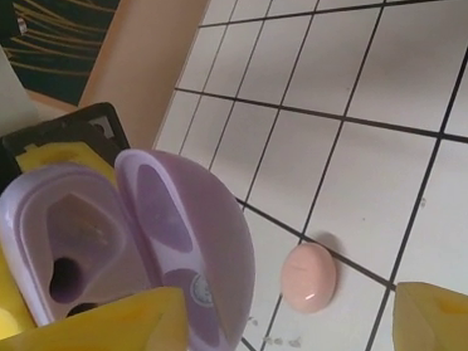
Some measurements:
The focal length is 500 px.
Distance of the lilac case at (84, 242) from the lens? About 11 cm
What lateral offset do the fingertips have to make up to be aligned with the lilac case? Left 4 cm
